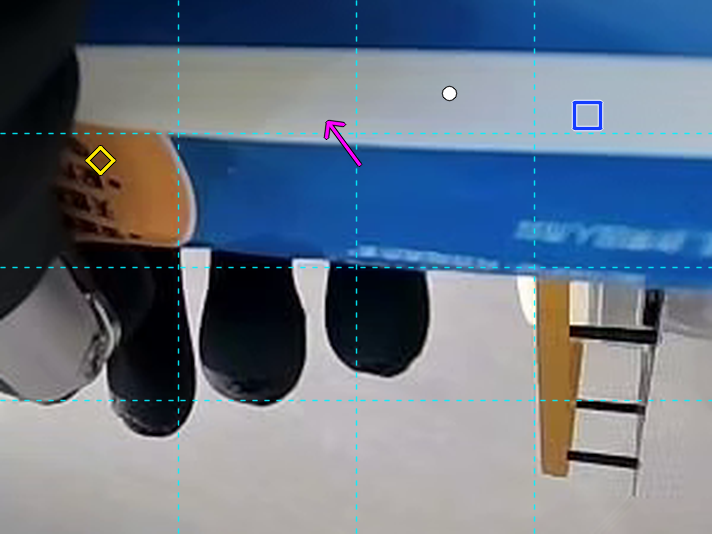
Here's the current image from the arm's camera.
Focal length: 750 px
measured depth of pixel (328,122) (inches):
3.1
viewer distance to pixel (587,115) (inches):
2.8
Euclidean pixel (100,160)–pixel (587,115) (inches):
2.0
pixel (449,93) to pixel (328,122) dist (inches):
0.5
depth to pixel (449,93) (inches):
2.9
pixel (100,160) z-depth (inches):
3.4
